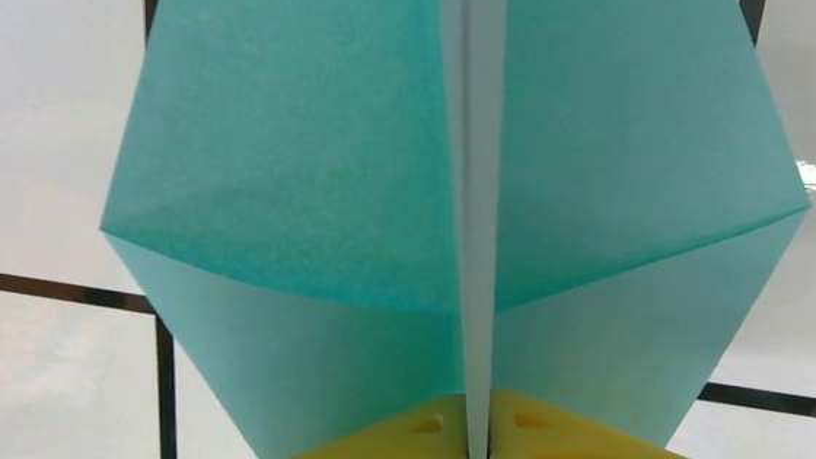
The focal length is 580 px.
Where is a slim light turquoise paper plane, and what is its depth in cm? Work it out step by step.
Location: (455, 123)
Edges: (118, 161), (793, 161)
Span in pixels = 793 - 118 = 675 px
True span ≈ 11.8 cm
Depth = focal length × true span / span in pixels = 580 × 11.8 / 675 = 10.1 cm
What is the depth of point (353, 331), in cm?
10.7
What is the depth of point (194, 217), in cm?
10.5
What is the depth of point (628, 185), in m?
0.10
